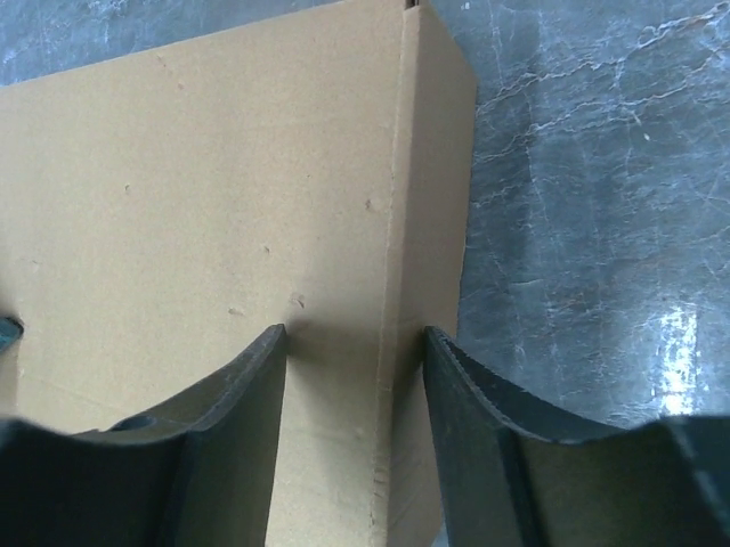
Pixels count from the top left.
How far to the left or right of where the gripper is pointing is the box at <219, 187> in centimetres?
4.9 cm to the left
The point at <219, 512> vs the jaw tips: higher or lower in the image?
lower
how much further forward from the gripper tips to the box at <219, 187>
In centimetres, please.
4.6 cm
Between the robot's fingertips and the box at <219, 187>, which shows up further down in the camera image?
the robot's fingertips
